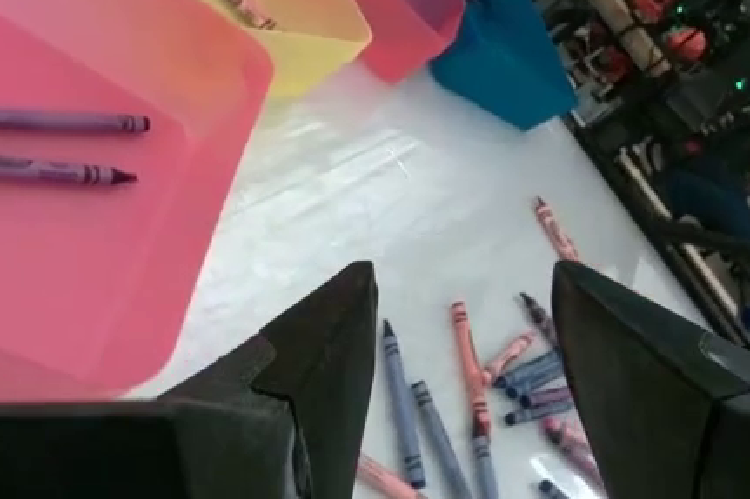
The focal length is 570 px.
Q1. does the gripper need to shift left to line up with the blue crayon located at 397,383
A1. yep

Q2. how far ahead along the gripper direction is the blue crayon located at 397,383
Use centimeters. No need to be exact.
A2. 17

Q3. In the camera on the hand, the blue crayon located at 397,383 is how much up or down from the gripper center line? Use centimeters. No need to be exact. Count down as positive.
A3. +16

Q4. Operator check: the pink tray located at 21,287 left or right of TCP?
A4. left

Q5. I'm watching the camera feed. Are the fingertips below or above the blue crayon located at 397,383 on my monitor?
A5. above

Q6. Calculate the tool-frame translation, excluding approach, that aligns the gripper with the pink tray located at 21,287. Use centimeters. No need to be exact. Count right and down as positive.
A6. (-16, +5)

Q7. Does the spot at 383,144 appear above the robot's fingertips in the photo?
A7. yep

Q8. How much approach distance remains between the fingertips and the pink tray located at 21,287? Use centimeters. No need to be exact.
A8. 9

